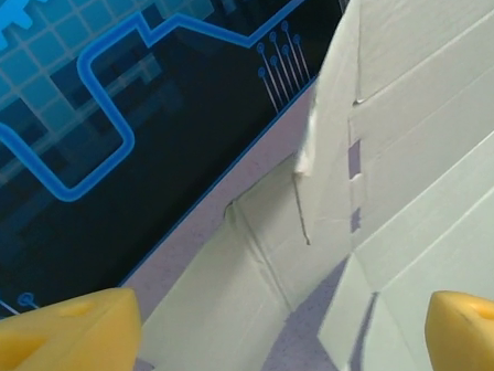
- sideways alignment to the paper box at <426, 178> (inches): 2.7 to the right
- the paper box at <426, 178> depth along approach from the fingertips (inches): 4.5
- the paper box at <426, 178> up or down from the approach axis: down
